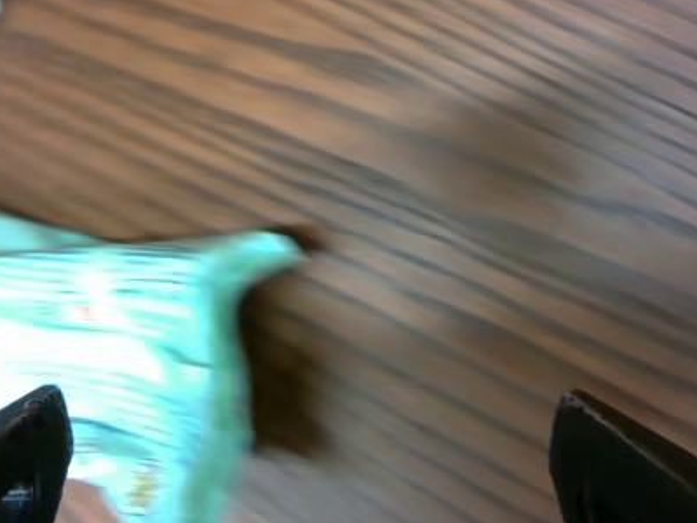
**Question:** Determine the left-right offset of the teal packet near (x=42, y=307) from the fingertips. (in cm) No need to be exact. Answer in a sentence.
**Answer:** My estimate is 7 centimeters left.

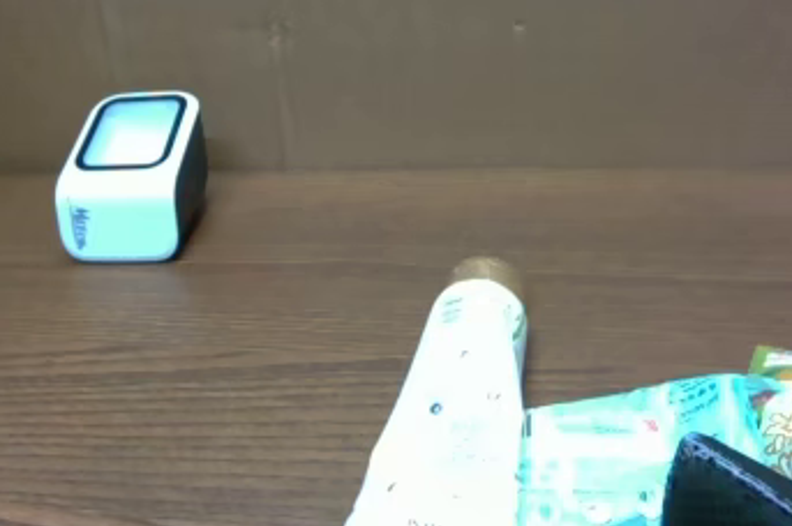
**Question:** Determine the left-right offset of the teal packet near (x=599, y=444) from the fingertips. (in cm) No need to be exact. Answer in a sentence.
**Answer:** My estimate is 12 centimeters right.

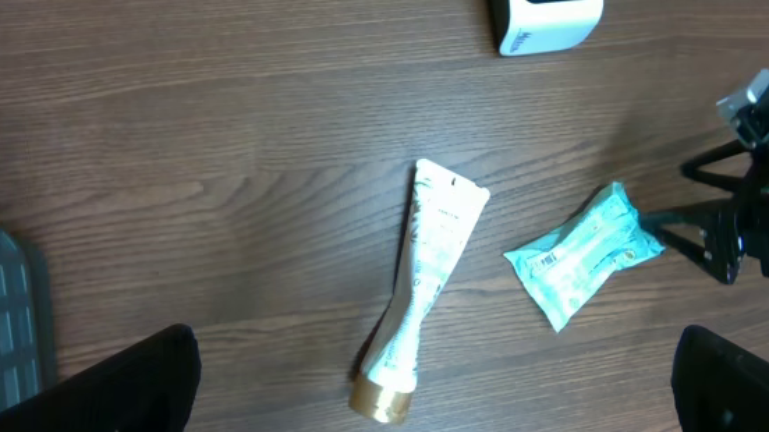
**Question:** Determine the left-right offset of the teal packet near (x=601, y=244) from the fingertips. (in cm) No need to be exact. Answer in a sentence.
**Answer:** My estimate is 16 centimeters right.

